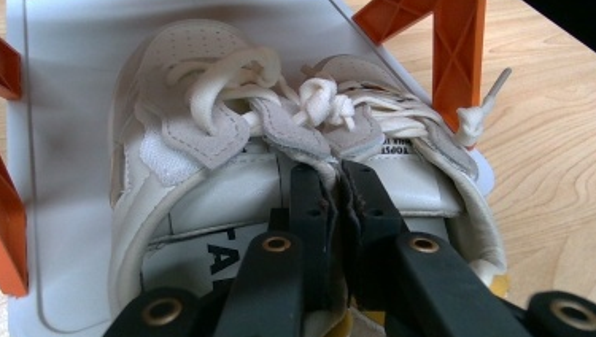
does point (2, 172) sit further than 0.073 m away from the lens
yes
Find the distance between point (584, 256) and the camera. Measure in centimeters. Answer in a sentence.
Point (584, 256) has a depth from the camera of 19.3 cm.
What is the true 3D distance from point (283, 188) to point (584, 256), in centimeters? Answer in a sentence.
A straight line from point (283, 188) to point (584, 256) would be 19.2 cm long.
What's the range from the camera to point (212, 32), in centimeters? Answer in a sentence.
Point (212, 32) sits 14.2 cm from the camera.
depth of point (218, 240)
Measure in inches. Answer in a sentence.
The camera is separated from point (218, 240) by 3.9 in.
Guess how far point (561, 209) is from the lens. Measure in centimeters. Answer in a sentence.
The range from the camera to point (561, 209) is 21.0 cm.
